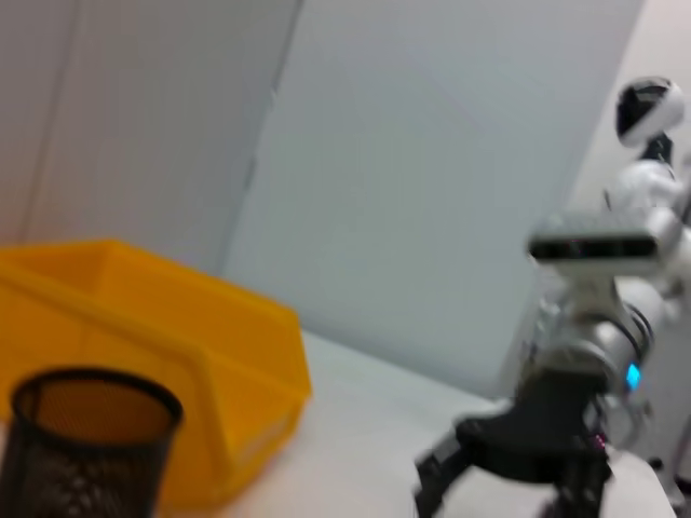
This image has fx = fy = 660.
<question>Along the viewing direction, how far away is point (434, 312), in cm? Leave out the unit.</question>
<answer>87.2</answer>
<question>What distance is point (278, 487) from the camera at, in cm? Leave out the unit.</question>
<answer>49.7</answer>
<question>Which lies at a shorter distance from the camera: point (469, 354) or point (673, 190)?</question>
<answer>point (469, 354)</answer>
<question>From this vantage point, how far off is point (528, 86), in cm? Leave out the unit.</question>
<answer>80.1</answer>
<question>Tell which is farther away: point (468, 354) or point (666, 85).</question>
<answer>point (666, 85)</answer>
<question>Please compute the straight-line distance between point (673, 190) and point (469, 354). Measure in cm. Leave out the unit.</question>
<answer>115.6</answer>
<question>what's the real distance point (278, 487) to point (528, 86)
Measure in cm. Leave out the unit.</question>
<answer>56.0</answer>
